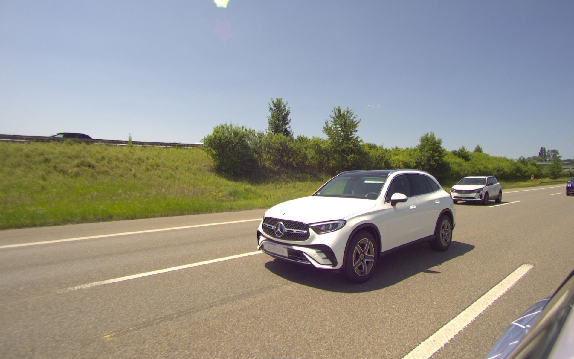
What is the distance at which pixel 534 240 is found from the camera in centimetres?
708

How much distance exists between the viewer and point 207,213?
500 inches

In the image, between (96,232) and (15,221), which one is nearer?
(96,232)

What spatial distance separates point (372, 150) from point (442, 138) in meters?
13.9

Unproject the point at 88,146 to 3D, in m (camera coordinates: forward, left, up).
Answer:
(21.22, 13.95, 2.02)

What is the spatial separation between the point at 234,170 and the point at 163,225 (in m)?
15.3

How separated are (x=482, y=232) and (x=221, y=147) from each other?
19923 mm

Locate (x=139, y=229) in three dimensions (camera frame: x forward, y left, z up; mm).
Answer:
(8460, 4104, -1476)

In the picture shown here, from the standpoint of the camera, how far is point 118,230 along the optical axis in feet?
27.2

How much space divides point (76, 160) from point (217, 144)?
9.28 meters

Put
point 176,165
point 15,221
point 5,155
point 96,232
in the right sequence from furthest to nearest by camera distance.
point 176,165
point 5,155
point 15,221
point 96,232

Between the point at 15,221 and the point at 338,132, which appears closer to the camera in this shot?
the point at 15,221

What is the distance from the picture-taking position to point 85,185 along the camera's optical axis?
1604 centimetres

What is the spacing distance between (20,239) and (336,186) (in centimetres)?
758

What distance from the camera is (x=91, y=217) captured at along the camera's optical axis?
1036 cm

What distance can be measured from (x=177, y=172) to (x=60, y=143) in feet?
26.1

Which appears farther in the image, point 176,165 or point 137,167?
point 176,165

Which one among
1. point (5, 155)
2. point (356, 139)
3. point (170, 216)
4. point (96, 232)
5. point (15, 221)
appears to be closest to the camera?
point (96, 232)

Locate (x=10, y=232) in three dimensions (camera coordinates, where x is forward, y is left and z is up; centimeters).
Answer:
(793, 730, -145)

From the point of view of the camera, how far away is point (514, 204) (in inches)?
659

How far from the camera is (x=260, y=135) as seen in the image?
26888 millimetres

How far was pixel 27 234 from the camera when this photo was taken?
7.75m

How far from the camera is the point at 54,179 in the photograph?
15.8 m
